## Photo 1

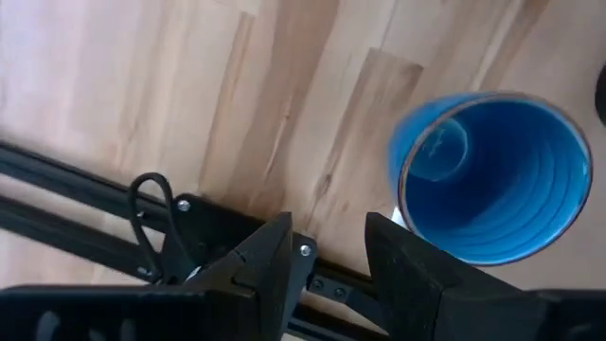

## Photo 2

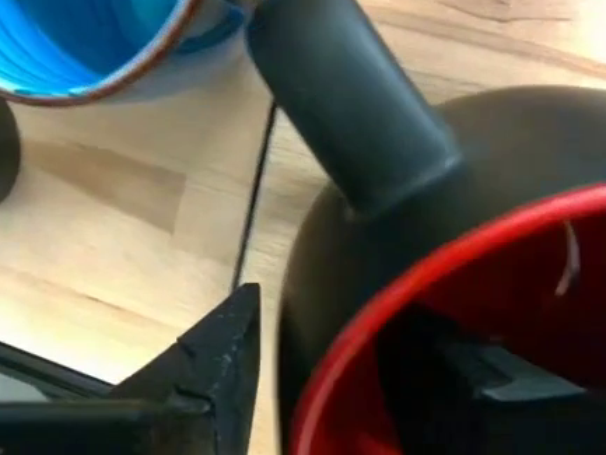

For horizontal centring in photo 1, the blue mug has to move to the left.
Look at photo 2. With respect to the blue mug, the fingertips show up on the right side of the frame.
